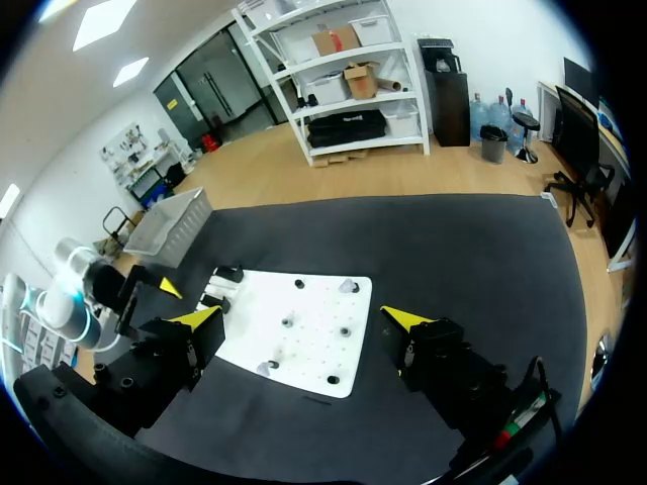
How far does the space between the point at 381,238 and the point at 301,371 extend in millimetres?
221

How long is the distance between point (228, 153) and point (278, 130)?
40.32 inches

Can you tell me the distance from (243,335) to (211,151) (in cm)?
494.6

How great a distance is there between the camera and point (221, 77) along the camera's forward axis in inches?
114.45

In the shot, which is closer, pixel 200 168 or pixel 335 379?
pixel 335 379

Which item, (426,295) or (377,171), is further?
(377,171)

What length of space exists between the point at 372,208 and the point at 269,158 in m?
2.519

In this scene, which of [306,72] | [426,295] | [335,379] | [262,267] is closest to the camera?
[335,379]

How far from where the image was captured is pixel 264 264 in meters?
0.372

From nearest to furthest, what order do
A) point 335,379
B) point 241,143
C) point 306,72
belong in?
point 335,379 → point 306,72 → point 241,143

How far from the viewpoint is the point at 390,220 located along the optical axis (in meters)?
0.333

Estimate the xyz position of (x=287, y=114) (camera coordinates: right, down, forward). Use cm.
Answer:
(-19.2, -108.6, 169.4)

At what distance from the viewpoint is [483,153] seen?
1.311 m

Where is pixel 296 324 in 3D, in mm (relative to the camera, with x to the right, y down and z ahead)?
(-16, 119, 269)

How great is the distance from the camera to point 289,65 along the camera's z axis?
146.3 cm

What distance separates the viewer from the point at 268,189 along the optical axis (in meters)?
2.076

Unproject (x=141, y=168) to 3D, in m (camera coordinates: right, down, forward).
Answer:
(-3.308, -1.335, 3.101)

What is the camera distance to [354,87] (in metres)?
1.286

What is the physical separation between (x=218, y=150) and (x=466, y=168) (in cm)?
438.7

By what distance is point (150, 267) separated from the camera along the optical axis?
0.532 m

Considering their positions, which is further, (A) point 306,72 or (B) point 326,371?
(A) point 306,72

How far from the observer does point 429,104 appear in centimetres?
156.4

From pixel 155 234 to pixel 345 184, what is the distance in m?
1.425
